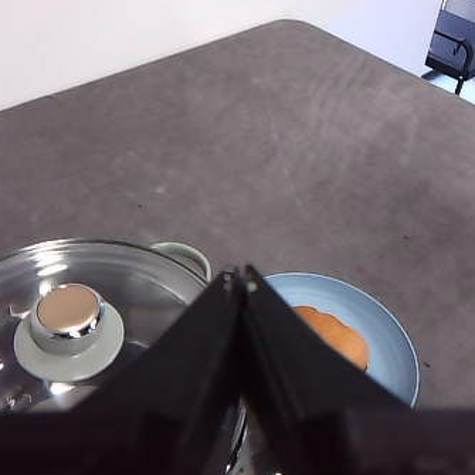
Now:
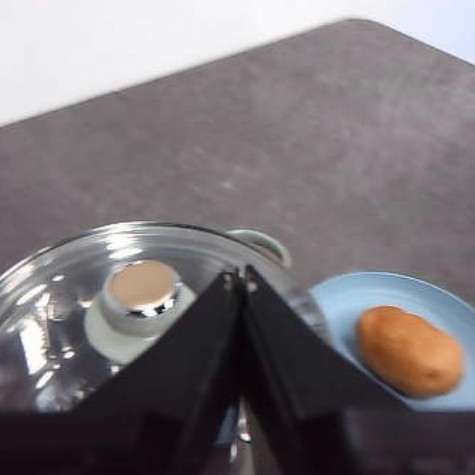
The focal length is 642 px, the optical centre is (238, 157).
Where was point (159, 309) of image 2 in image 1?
[84, 331]
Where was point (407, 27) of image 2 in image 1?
[338, 26]
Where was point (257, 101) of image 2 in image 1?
[190, 104]
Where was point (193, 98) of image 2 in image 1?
[127, 102]
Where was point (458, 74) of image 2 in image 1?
[382, 76]
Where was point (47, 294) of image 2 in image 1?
out of view
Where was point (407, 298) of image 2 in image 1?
[323, 296]
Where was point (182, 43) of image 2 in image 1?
[116, 46]
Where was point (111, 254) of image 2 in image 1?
[39, 271]
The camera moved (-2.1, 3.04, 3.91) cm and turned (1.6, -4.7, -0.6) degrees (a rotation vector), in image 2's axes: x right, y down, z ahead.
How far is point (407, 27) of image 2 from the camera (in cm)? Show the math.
Same point in image 1: (338, 26)
Lens distortion: small
Without the rotation = (338, 26) rotated by (-1.6, 4.7, 0.6) degrees = (393, 44)
Parallax in y = 44 - 27 = 17 px
Pixels from centre = 44 - 157 = -113 px
Depth = (focal length * move down - pixels from centre * move ahead) / parallax = (642 * 3.04 - (-113) * 3.91) / 17 = (1951.68 - (-441.83)) / 17 = 2393.51 / 17 = 140.8 cm
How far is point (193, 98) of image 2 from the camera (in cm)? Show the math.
Same point in image 1: (127, 102)
Lens distortion: small
Without the rotation = (127, 102) rotated by (-1.6, 4.7, 0.6) degrees = (181, 120)
Parallax in y = 120 - 98 = 22 px
Pixels from centre = 120 - 157 = -37 px
Depth = (focal length * move down - pixels from centre * move ahead) / parallax = (642 * 3.04 - (-37) * 3.91) / 22 = (1951.68 - (-144.67)) / 22 = 2096.35 / 22 = 95.3 cm
